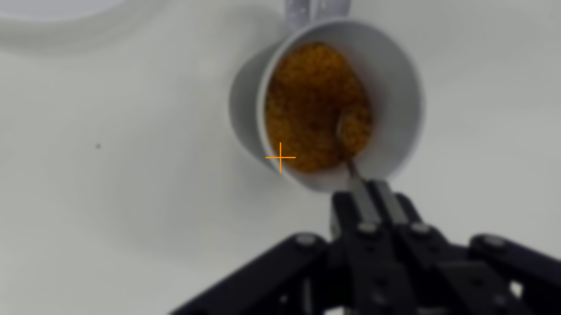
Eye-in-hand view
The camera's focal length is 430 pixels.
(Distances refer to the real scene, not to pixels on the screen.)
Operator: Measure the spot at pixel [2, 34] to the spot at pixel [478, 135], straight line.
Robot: Close to 13.3 inches.
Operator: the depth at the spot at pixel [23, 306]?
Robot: 10.9 inches or so.
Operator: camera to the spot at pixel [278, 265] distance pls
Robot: The depth is 4.3 inches.
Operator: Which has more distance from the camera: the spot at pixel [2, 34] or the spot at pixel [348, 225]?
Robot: The farther one is the spot at pixel [2, 34].
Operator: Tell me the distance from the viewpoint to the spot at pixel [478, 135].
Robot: 13.7 inches from the camera.
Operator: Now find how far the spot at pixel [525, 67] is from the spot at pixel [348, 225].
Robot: roughly 11.7 inches
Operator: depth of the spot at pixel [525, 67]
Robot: It's about 13.8 inches away.
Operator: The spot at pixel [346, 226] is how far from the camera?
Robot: About 5.1 inches.
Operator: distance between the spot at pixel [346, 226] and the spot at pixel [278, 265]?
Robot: About 1.2 inches, straight-line.
